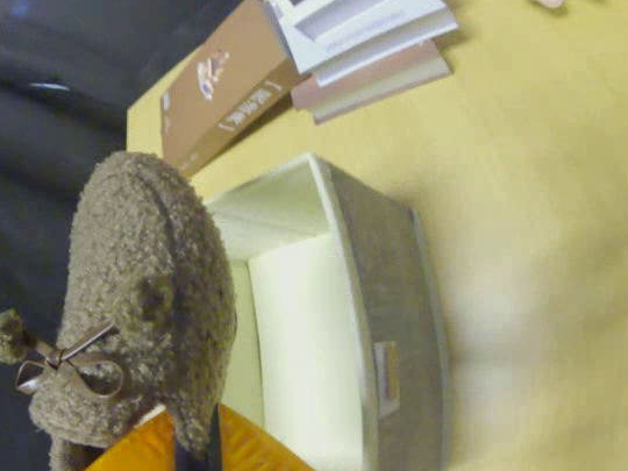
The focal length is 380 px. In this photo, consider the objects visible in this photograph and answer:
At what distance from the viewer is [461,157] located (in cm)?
34.0

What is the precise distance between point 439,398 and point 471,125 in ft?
0.91

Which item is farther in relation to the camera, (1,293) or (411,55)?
(1,293)

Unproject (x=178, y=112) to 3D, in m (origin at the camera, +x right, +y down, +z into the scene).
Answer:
(-0.197, -0.224, 0.538)

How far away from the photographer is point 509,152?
1.023ft

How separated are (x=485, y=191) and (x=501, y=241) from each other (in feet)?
0.17

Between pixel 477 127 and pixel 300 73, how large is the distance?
186 millimetres

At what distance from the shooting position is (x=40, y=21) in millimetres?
531

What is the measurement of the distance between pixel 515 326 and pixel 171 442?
0.917ft

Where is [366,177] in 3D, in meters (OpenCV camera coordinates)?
(0.057, -0.069, 0.392)

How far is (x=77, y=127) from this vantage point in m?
0.76

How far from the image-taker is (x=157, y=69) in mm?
799

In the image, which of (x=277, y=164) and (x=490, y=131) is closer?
(x=490, y=131)

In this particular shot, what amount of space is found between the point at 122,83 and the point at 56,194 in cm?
36.7

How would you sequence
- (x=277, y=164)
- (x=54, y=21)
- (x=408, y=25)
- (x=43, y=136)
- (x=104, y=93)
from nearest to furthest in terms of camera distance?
(x=408, y=25)
(x=277, y=164)
(x=54, y=21)
(x=43, y=136)
(x=104, y=93)

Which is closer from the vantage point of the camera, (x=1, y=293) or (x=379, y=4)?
(x=379, y=4)

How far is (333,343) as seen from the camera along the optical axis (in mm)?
345

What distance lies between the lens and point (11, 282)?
54.9 cm

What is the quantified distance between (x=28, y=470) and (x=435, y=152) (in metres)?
0.85

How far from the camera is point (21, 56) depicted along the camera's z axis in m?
0.58

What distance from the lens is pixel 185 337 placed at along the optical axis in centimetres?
11.3

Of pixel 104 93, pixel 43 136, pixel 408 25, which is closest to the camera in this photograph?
pixel 408 25

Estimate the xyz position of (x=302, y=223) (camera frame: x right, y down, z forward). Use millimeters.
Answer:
(-9, -12, 333)
